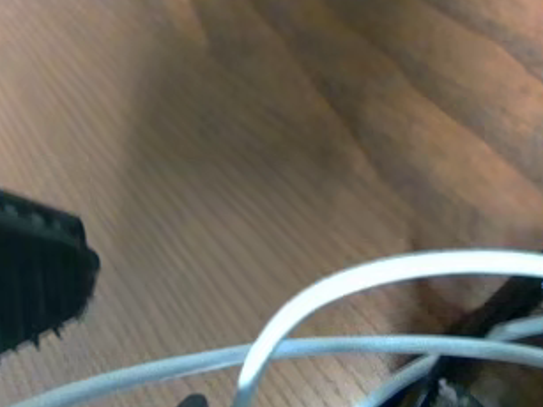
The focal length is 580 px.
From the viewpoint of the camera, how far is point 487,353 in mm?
102

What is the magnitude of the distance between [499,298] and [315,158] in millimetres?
59

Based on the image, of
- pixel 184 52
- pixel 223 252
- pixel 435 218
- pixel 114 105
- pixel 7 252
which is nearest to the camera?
pixel 7 252

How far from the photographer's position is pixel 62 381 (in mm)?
193

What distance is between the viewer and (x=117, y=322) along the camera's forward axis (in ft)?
0.595

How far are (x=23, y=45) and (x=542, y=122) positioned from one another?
234 millimetres

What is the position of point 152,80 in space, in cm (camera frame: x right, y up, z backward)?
(-3.9, 4.1, -19.7)

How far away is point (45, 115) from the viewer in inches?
9.49

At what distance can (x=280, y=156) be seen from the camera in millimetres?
152

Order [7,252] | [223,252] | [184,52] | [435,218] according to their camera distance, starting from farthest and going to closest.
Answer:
1. [184,52]
2. [223,252]
3. [435,218]
4. [7,252]

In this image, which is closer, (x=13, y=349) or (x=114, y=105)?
(x=13, y=349)

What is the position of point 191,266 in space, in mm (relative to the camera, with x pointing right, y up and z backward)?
(-22, -18, -165)

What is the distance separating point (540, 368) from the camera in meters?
0.099

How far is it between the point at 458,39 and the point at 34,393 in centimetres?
17.9

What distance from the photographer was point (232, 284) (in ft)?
0.502

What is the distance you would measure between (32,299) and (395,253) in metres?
0.072

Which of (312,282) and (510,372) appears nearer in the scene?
(510,372)

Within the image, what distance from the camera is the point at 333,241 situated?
0.135 meters

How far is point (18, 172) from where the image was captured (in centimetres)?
24.6

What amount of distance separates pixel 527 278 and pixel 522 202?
1.6 cm

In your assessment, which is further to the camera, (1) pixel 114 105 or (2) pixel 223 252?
(1) pixel 114 105

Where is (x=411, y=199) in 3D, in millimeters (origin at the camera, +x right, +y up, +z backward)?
(31, 1, -124)

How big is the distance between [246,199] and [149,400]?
2.57 inches
